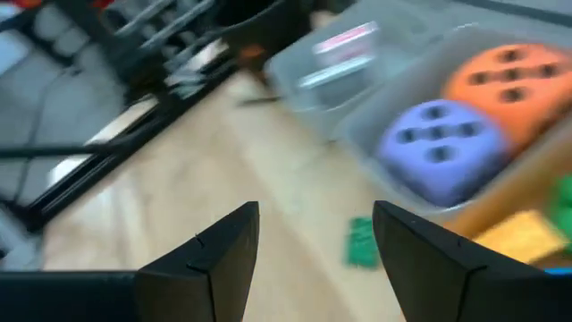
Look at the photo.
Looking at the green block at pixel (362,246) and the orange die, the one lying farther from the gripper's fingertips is the orange die.
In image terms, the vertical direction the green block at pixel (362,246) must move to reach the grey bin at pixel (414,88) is up.
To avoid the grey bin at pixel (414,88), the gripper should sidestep left.
